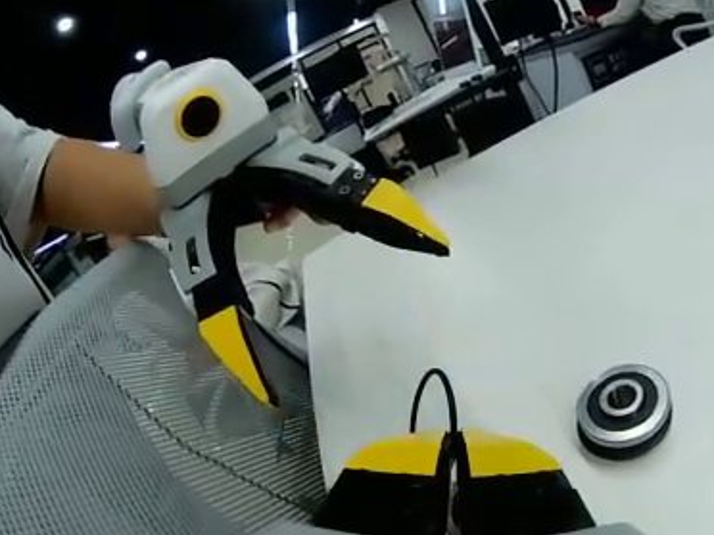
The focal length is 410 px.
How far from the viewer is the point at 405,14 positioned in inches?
163.89

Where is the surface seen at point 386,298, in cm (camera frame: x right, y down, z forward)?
(2.7, 2.9, 37.6)

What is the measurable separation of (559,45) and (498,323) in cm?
207.3

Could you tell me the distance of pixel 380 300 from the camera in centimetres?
37.9

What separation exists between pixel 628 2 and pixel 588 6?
1.347 m

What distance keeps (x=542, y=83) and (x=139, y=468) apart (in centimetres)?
230.9

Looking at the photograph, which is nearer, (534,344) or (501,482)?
(501,482)

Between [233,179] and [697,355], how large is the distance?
0.268 meters

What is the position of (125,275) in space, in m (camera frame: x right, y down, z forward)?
(-0.192, 0.010, 0.295)

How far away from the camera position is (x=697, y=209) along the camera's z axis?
0.704ft

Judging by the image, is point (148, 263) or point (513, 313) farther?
point (148, 263)

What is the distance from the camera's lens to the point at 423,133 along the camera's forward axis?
10.717ft

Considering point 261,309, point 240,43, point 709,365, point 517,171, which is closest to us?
point 709,365

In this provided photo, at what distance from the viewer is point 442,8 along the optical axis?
64.3 centimetres

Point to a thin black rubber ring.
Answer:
[432, 397]

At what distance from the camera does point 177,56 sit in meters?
3.667

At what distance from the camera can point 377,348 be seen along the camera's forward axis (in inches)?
12.29

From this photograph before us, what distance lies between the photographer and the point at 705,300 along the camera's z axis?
0.158 m
